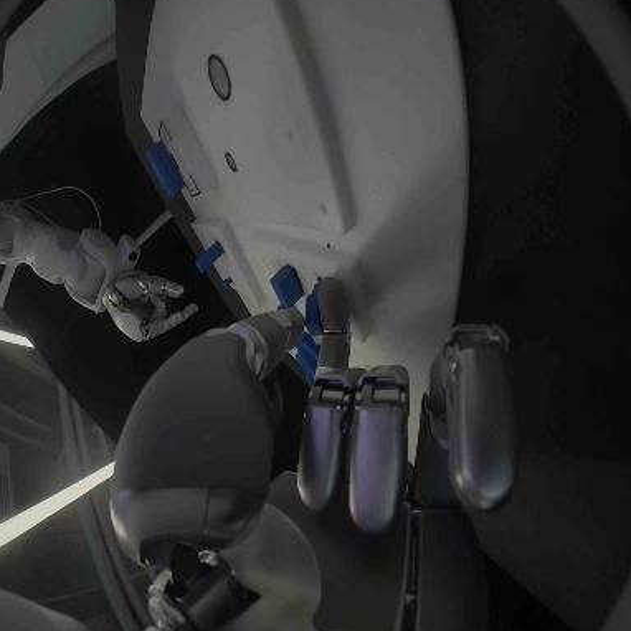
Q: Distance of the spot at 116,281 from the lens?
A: about 11.4 inches
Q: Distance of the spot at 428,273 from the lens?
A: about 3.6 inches
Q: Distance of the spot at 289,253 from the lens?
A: about 6.1 inches
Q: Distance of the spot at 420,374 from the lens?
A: about 5.2 inches
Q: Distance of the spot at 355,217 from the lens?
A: about 4.1 inches
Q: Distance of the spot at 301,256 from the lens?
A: about 5.8 inches
